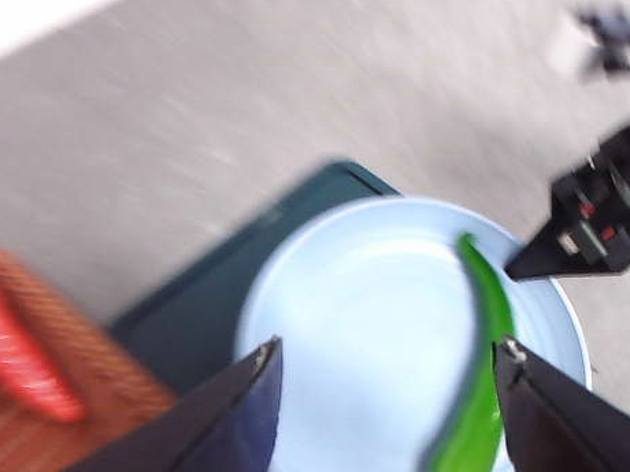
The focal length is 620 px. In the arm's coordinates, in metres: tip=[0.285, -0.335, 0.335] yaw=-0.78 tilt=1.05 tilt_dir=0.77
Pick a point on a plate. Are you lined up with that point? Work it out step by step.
Plate: pixel (355, 341)
Spot straight below the gripper: below the image
Gap right in the image: about -0.014 m
Gap up in the image: about 0.129 m
Image right, in the arm's axes = (cos(yaw), sin(yaw)) = (cos(-0.78), sin(-0.78)) = (0.711, -0.703)
Image up, in the arm's axes = (-sin(yaw), cos(yaw)) = (0.703, 0.711)
Move = gap right * image right + gap up * image up = -0.014 * (0.711, -0.703) + 0.129 * (0.703, 0.711) = (0.081, 0.102) m
New position = tip + move = (0.285, -0.335) + (0.081, 0.102) = (0.366, -0.233) m
Length of the move = sqrt(0.081^2 + 0.102^2) = 0.130 m
Lined up (within 0.02 m)? 0.130 >= 0.02, so no
